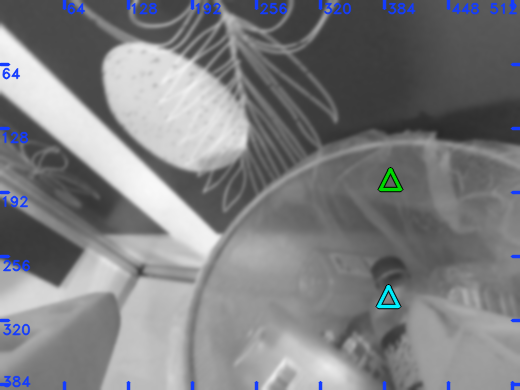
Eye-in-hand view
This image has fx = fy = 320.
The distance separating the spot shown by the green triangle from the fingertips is 219 millimetres.
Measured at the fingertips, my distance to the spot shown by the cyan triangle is 205 millimetres.
